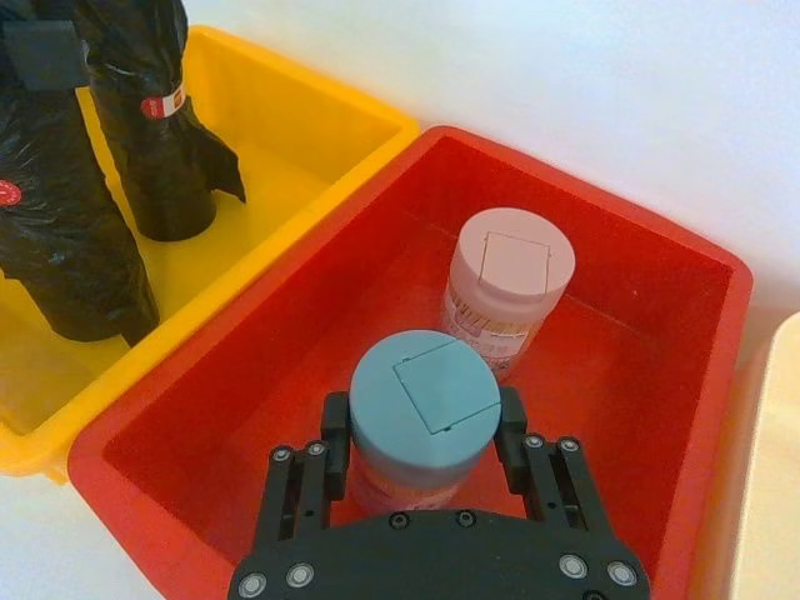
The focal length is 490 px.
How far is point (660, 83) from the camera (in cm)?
22.0
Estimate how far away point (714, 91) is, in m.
0.210
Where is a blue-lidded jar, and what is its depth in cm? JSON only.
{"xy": [423, 400], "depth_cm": 14.8}
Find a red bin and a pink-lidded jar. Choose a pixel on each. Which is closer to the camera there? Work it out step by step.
Red bin: pixel (650, 289), depth ≈ 26.0 cm
Pink-lidded jar: pixel (505, 281), depth ≈ 19.4 cm
Depths: 19.4 < 26.0
Closer to the camera: pink-lidded jar
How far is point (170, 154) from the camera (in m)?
0.246
